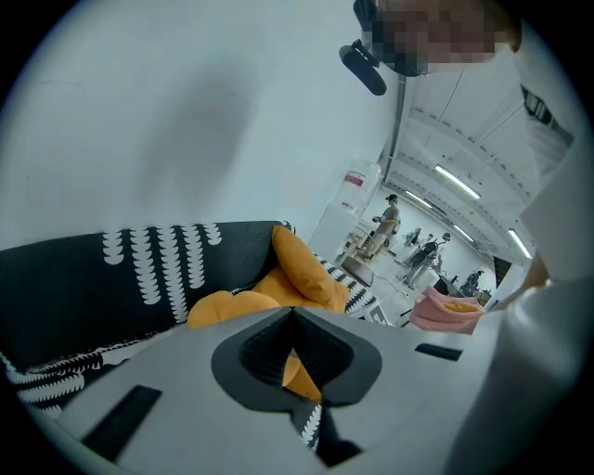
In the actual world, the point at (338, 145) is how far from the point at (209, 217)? 0.854 meters
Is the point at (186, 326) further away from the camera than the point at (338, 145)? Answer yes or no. no
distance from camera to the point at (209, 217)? 0.400 meters
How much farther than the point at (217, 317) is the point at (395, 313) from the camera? 1.282 meters
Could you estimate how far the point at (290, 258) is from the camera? 0.515 meters
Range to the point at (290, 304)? 0.448 meters
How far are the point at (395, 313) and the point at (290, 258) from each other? 2.060 meters
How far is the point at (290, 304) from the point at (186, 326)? 0.352 meters
